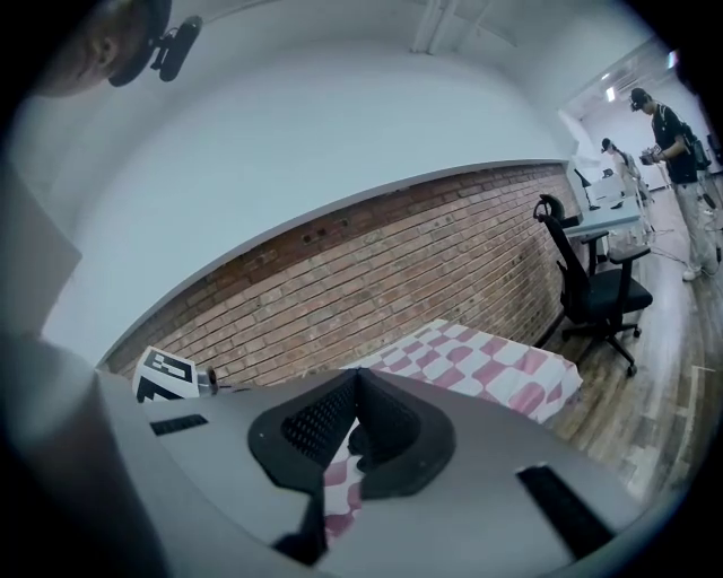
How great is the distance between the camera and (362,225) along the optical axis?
0.78 metres

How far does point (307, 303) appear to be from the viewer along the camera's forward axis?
74.3cm

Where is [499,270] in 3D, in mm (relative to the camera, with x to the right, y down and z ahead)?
(828, -99, 873)

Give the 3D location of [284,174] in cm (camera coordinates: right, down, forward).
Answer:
(-32.9, -46.9, 60.1)

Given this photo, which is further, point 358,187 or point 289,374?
point 289,374

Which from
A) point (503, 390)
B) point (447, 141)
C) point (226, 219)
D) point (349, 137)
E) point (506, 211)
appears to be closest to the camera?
point (503, 390)

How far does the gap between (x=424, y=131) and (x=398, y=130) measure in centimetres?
15.0

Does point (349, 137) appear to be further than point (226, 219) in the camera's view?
Yes

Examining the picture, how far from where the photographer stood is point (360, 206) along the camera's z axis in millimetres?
775

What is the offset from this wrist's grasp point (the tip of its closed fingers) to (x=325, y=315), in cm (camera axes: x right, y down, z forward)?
(-16.0, 7.6, 64.5)

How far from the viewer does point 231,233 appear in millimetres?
577

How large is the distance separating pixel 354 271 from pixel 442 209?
1.921 feet

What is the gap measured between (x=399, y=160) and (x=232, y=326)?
1.10 metres

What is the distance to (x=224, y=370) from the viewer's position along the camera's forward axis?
686 millimetres

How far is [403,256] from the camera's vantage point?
79.8 cm

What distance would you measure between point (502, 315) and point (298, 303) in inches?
45.40

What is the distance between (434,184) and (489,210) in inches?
16.07

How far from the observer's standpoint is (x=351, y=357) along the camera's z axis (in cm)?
76.3

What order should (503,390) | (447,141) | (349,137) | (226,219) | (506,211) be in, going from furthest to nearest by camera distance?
(506,211) → (447,141) → (349,137) → (226,219) → (503,390)

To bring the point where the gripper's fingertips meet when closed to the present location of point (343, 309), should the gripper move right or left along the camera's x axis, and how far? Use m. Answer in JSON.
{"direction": "left", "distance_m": 0.079}

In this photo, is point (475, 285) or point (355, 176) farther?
point (475, 285)

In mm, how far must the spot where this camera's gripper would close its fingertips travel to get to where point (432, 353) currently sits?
544

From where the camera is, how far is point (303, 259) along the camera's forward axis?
2.436 ft

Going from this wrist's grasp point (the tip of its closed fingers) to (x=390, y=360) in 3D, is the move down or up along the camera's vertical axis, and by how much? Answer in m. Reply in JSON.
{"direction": "down", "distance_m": 0.240}

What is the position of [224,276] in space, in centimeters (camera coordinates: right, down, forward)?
(-67.0, -5.2, 69.3)

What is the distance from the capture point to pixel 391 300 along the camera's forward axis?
2.585 ft

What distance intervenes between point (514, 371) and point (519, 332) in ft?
3.03
